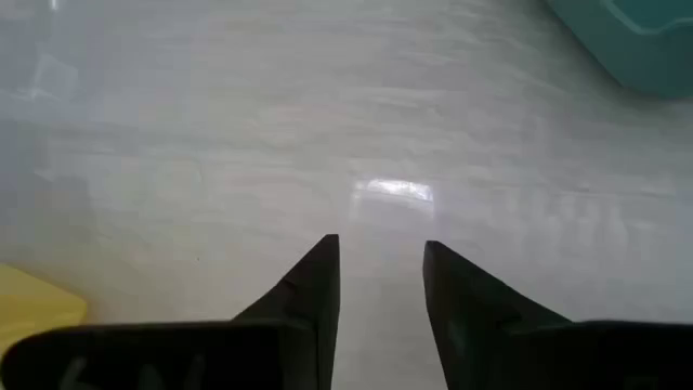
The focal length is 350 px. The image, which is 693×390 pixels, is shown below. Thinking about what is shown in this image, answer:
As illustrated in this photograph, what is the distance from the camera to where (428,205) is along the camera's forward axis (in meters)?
0.166

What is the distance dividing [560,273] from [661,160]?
0.060m

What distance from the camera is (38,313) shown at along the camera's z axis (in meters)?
0.166

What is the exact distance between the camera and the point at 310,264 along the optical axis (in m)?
0.083

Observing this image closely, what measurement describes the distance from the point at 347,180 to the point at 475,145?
65mm

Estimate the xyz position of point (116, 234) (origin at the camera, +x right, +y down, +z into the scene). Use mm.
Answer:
(-152, 24, 226)

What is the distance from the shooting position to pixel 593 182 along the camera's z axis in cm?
14.6

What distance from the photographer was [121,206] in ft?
0.753

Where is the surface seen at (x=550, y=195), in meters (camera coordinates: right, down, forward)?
(0.085, -0.001, 0.150)

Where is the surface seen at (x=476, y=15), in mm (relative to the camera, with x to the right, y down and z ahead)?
(64, -92, 177)

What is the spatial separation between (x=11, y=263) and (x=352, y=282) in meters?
0.253

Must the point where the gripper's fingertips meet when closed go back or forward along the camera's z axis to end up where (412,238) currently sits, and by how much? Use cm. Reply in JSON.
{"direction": "forward", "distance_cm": 5.7}

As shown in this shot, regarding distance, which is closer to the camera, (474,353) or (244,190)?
(474,353)

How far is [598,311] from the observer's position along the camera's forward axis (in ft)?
0.447

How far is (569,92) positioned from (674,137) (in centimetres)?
4.3

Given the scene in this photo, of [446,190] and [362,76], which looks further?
[362,76]

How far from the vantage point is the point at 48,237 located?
0.243m

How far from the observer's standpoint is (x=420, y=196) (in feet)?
0.552

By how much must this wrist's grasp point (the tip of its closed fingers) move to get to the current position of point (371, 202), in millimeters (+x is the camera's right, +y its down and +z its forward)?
(0, -16, 67)

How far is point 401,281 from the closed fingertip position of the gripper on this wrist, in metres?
0.059

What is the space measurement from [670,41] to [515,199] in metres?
0.075

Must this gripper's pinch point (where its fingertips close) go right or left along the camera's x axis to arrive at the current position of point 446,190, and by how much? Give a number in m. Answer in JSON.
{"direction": "right", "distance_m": 0.034}

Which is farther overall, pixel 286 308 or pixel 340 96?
pixel 340 96

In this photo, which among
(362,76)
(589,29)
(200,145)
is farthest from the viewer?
(200,145)

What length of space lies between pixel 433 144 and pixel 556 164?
54mm

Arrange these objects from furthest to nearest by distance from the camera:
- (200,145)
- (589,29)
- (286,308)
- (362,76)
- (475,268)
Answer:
(200,145), (362,76), (589,29), (475,268), (286,308)

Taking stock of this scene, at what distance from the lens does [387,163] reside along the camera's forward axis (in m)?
0.177
